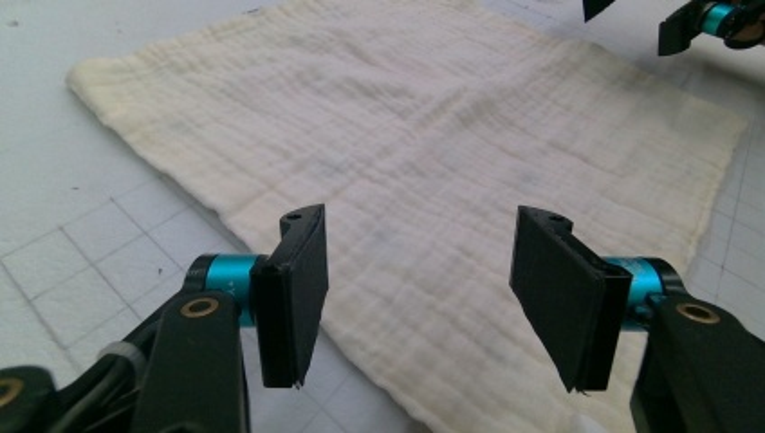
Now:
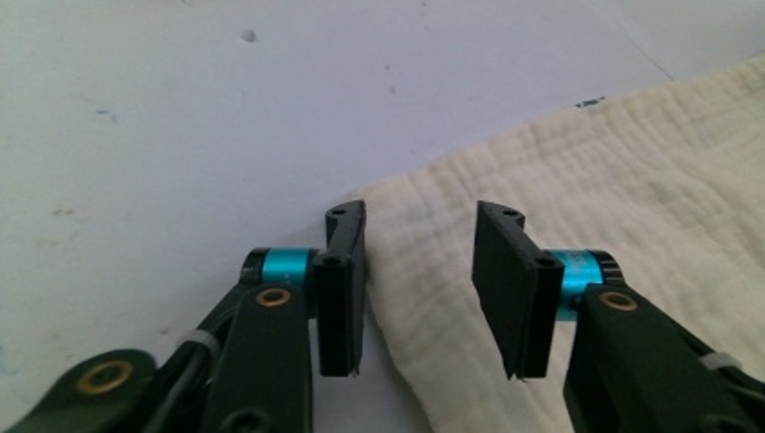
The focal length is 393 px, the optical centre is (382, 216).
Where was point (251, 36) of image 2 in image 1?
[15, 24]
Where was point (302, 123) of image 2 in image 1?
[54, 54]
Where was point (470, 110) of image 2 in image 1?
[177, 33]
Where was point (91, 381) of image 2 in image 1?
on the gripper
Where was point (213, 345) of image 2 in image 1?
on the gripper
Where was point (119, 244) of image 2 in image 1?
out of view
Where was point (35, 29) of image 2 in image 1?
out of view
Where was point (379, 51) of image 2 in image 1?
[113, 18]
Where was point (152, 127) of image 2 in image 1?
out of view
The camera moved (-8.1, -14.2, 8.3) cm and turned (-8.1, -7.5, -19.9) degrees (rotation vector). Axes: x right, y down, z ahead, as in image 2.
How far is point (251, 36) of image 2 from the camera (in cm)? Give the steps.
In image 1: (15, 24)
Lens distortion: small
With the camera's turn undone = (15, 24) rotated by (8.1, 7.5, 19.9) degrees = (163, -136)
Shift in y = -136 - 36 = -172 px
Pixels from centre = -136 - 216 = -352 px
Depth = (focal length × move down - pixels from centre × move ahead) / shift = (393 × (-14.2) - (-352) × 8.3) / (-172) = (-5580.6 - (-2921.6)) / (-172) = -2659 / (-172) = 15.5 cm
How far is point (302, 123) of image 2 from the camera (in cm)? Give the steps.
In image 1: (54, 54)
Lens distortion: small
With the camera's turn undone = (54, 54) rotated by (8.1, 7.5, 19.9) degrees = (190, -93)
Shift in y = -93 - 123 = -216 px
Pixels from centre = -93 - 216 = -309 px
Depth = (focal length × move down - pixels from centre × move ahead) / shift = (393 × (-14.2) - (-309) × 8.3) / (-216) = (-5580.6 - (-2564.7)) / (-216) = -3015.9 / (-216) = 14.0 cm
